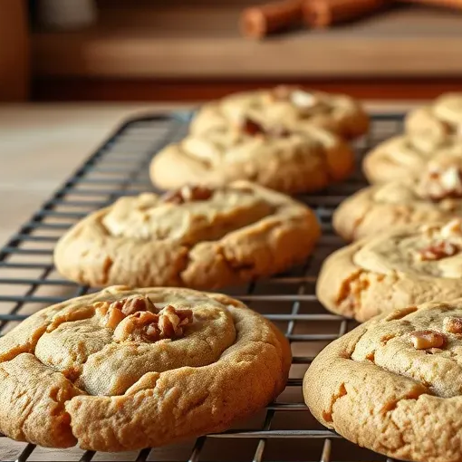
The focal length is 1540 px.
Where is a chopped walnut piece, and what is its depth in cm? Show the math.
Pixel: (154, 325)
Edge pixels: (113, 332), (192, 318)
Size in pixels = √((192 − 113)² + (332 − 318)²) = 80 px
Actual size ≈ 2.1 cm
Distance from the camera = focal length × actual size ÷ size in pixels = 1540 × 2.1 ÷ 80 = 40.4 cm
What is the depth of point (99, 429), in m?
0.376
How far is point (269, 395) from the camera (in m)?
0.399
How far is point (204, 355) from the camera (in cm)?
40.1
